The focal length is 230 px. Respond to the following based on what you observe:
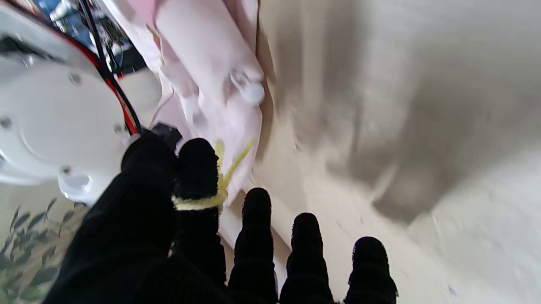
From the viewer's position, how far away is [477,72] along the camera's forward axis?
0.075 meters

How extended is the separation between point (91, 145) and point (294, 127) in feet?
0.515

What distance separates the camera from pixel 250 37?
0.179 metres

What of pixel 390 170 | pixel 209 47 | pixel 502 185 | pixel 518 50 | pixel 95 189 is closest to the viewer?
pixel 518 50

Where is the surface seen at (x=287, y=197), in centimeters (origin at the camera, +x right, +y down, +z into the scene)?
(4.0, 5.9, 33.4)

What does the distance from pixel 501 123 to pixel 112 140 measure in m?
0.219

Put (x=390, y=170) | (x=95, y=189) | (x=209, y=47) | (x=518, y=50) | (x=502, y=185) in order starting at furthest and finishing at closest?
(x=95, y=189) > (x=209, y=47) > (x=390, y=170) > (x=502, y=185) > (x=518, y=50)

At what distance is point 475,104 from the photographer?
8.0 cm

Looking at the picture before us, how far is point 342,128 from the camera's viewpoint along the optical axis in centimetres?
14.8

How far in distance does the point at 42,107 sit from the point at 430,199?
22.9 centimetres

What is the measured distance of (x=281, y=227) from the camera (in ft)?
1.585

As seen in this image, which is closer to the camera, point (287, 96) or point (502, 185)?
point (502, 185)

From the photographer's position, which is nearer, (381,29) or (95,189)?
(381,29)

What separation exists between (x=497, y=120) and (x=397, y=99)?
0.036 meters

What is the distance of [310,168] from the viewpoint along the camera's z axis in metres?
0.217

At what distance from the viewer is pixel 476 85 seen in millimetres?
77

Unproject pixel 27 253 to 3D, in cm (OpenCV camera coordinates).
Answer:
(-52.8, 22.2, 51.4)

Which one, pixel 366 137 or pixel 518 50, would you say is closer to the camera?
pixel 518 50

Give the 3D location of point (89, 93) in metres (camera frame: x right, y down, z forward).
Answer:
(-0.115, -0.043, 0.156)

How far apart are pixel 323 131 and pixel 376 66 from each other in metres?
0.067

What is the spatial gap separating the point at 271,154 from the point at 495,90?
22.5cm

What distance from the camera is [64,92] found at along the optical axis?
0.145 meters

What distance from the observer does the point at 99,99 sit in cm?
16.2
